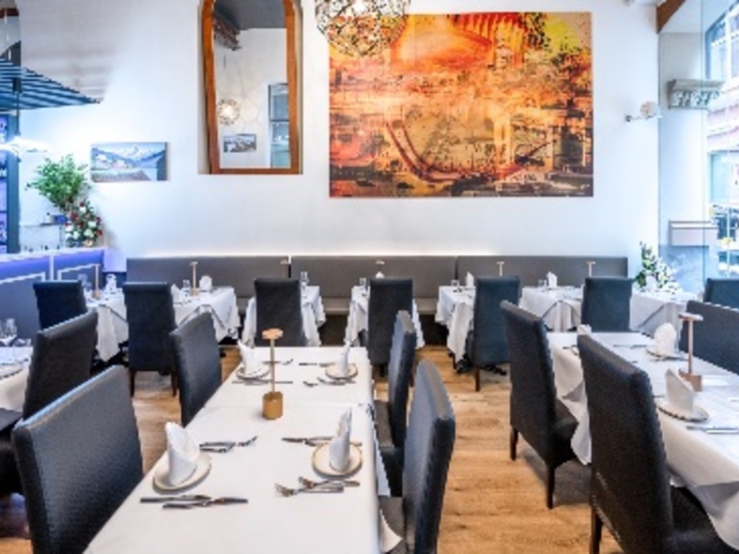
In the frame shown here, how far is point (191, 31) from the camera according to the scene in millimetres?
7026

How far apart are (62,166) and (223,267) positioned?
90.9 inches

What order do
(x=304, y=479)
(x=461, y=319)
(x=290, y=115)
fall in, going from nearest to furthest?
(x=304, y=479) → (x=461, y=319) → (x=290, y=115)

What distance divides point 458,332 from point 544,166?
295 cm

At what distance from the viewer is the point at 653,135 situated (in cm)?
706

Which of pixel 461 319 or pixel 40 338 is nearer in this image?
pixel 40 338

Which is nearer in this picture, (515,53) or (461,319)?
(461,319)

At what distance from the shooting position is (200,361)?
247cm

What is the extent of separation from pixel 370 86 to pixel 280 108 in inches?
46.2

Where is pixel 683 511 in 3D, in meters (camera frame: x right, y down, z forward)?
(1.07, 0.80, 1.88)

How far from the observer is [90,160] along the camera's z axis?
7.13 metres

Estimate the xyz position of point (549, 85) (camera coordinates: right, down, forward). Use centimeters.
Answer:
(228, -242, 699)

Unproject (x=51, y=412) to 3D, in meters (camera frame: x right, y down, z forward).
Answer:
(-0.82, 0.35, 1.42)

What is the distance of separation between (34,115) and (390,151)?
4.67 metres

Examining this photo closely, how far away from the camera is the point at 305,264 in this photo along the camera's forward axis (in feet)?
22.9

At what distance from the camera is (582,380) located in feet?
8.78

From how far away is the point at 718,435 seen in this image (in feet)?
5.90

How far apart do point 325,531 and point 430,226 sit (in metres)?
6.13

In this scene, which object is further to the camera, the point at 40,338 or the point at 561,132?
the point at 561,132

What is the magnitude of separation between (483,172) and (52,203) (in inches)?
220

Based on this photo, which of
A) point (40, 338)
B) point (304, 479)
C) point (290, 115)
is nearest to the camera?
point (304, 479)

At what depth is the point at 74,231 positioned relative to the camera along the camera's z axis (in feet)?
22.5

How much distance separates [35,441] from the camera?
4.35 ft
